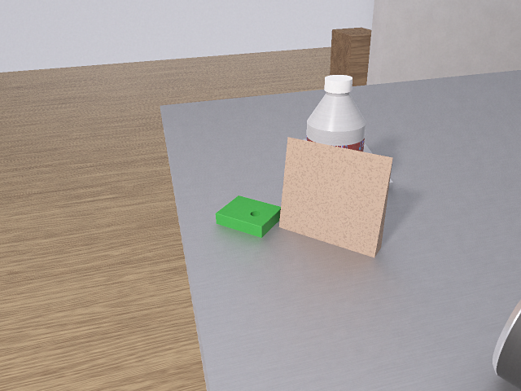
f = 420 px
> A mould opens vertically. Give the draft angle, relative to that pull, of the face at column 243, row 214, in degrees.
90
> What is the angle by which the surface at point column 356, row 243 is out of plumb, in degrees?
11
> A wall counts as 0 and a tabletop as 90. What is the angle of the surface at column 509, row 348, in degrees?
12
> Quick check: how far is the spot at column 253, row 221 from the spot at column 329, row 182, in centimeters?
9.9
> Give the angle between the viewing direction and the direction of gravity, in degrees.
61
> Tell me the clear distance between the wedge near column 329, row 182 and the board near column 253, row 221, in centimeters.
0.7
